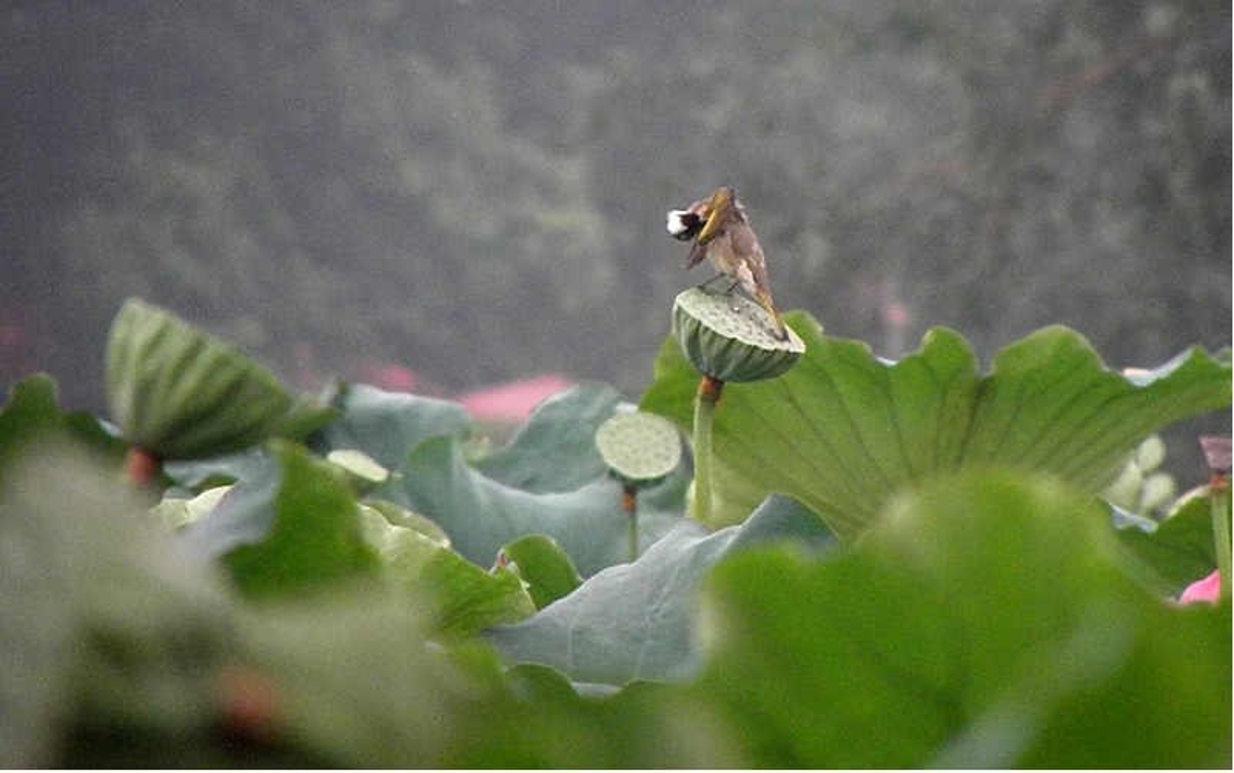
<question>need width of the small brown bird at (727, 247)
Report lengths in centimeters.</question>
<answer>Maybe 6 centimetres.</answer>
<question>Measure longest side of the green lotus seed pod at (187, 388). Report lengths in centimeters.</question>
<answer>Around 13 centimetres, longest side.</answer>
